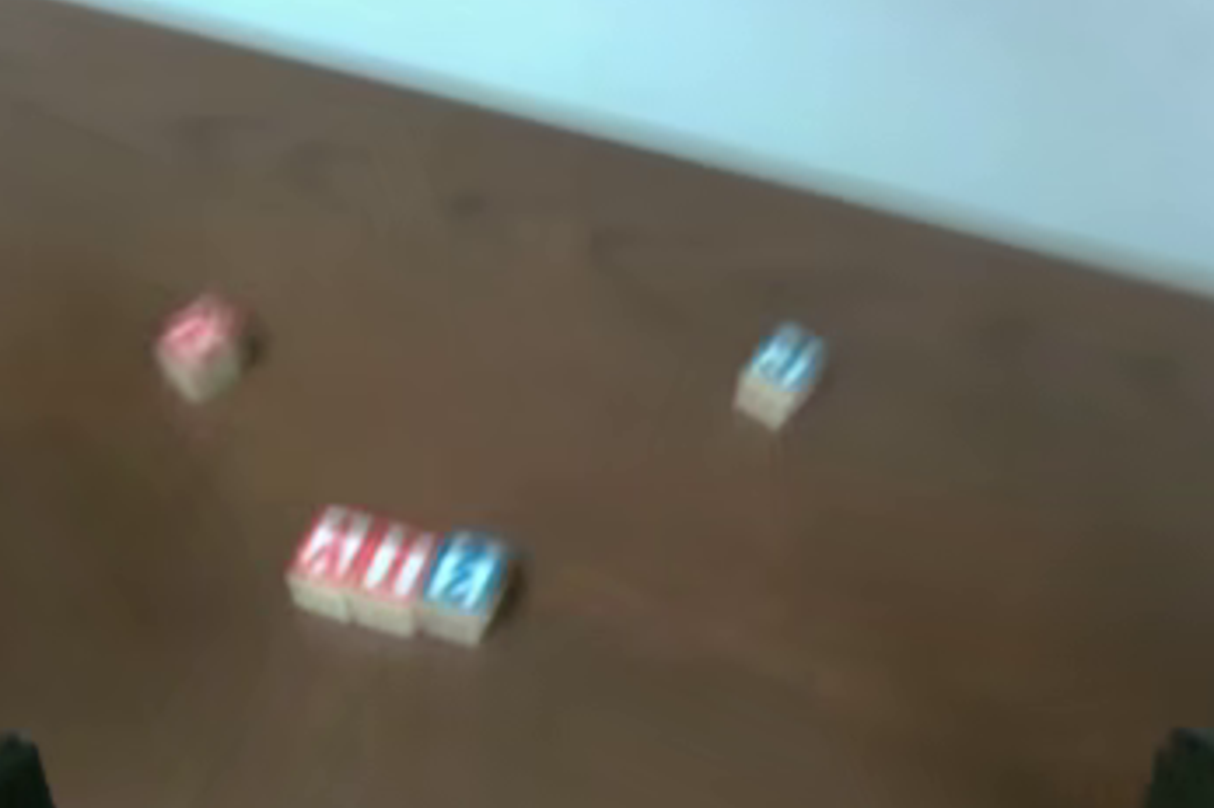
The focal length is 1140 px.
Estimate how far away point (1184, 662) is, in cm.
53.3
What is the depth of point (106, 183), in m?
0.73
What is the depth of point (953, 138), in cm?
71.6
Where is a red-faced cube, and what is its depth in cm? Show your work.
Position in the image: (208, 334)
Edges: (171, 379), (238, 312)
Span in the image = √((238 − 171)² + (379 − 312)²) = 95 px
Actual span ≈ 5.0 cm
Distance from the camera = focal length × actual span ÷ span in the image = 1140 × 5.0 ÷ 95 = 60.0 cm
